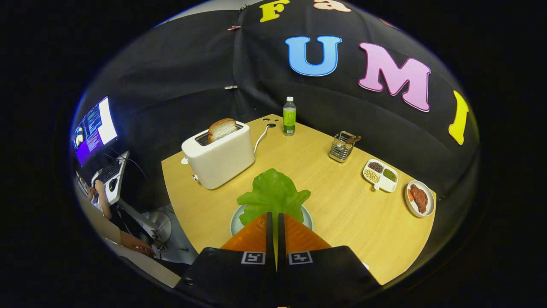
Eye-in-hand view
Let me check the distance from the white toaster at (219, 160) to the pale round plate at (308, 219). Roughly is fine.
295 mm
What's the distance to the pale round plate at (308, 219) from the camera position? Roughly is fine.
311 mm
I'm trying to figure out how much farther back pixel (222, 92) is than the white divided dish at (380, 175). Any idea? Roughly is fine.
448 mm
I'd like the distance from the camera to the white toaster at (219, 160). Roughly is fine.
363 mm
Can you estimate how far pixel (257, 143) is from pixel (248, 184)? Roughly is fine.
235 mm
